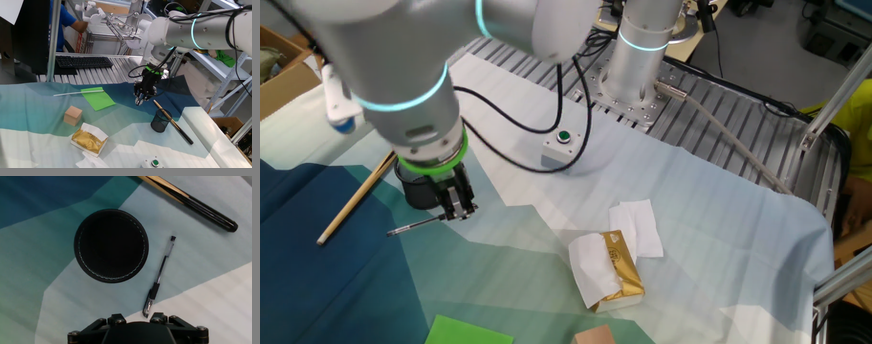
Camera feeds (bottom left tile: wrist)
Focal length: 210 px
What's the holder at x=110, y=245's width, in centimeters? 9.1 cm or so.
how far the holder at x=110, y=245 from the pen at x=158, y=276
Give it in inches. The distance is about 3.9 in.
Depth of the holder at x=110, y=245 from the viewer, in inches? Around 13.7 in.
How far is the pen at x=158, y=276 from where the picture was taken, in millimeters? Roughly 366 mm from the viewpoint.
